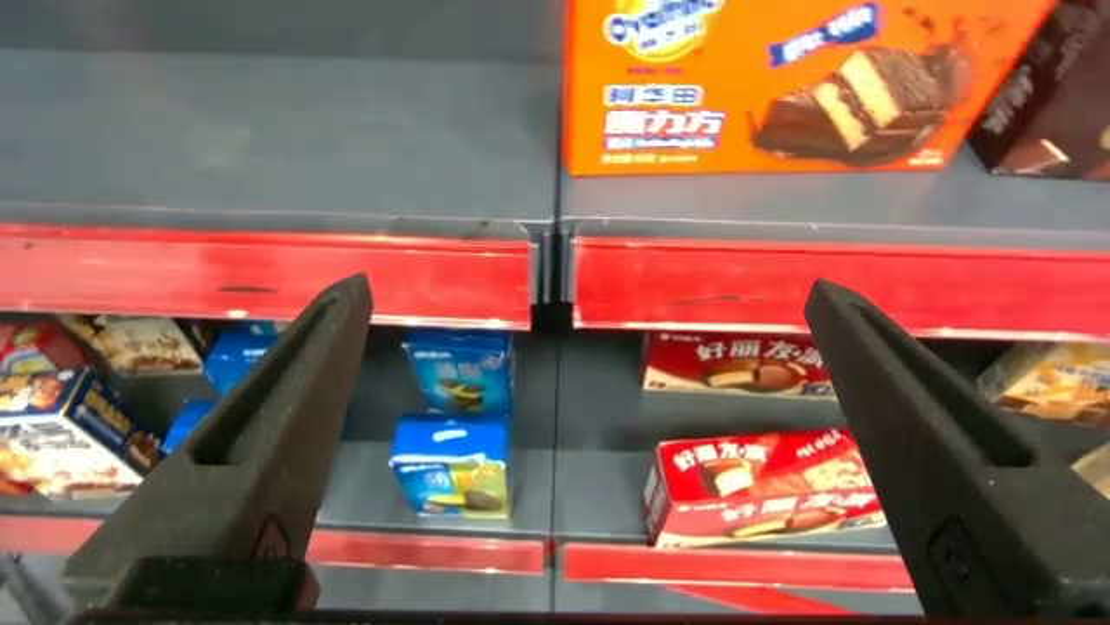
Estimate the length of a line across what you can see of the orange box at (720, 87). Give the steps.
Actual size ≈ 17.6 cm
Edges: (566, 87), (994, 87)
Size in the image = 994 − 566 = 428 px
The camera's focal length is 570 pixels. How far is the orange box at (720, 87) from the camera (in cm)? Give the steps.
Distance = focal length × actual size ÷ size in the image = 570 × 17.6 ÷ 428 = 23.4 cm
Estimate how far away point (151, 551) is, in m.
0.062
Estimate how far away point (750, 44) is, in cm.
21.7
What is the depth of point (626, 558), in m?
0.558
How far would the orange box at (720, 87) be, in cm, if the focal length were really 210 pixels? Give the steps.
Distance = focal length × actual size ÷ size in the image = 210 × 17.6 ÷ 428 = 8.6 cm
